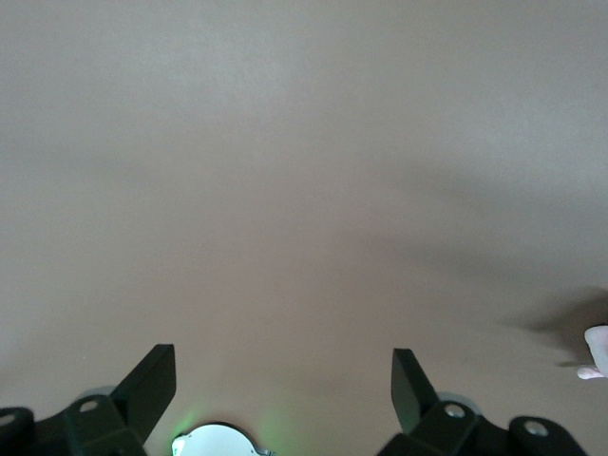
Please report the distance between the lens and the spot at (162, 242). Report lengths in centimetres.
59 centimetres
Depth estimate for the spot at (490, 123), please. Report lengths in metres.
0.50 metres
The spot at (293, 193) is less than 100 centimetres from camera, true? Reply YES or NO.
YES
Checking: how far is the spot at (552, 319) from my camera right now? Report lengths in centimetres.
57 centimetres
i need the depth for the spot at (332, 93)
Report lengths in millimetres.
502 millimetres
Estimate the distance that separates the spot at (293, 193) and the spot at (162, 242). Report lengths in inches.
9 inches
